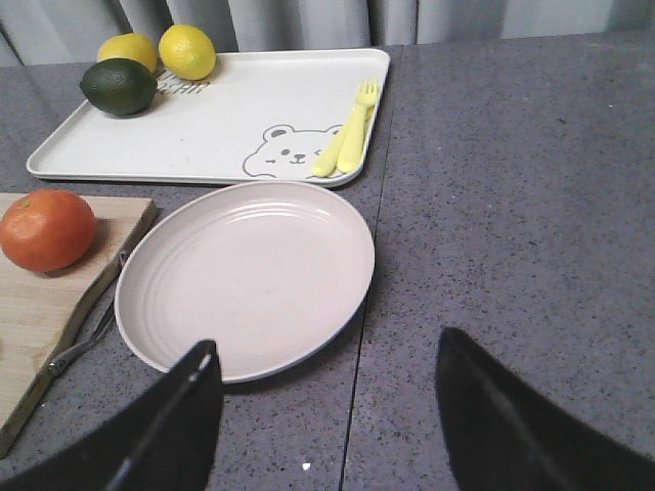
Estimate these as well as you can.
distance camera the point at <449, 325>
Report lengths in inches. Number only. 13.4
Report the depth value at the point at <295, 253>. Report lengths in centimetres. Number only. 41.2
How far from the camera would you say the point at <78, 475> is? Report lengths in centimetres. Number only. 6.6
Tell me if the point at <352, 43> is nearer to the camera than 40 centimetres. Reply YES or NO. NO.
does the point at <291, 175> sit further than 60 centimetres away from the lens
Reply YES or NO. NO.
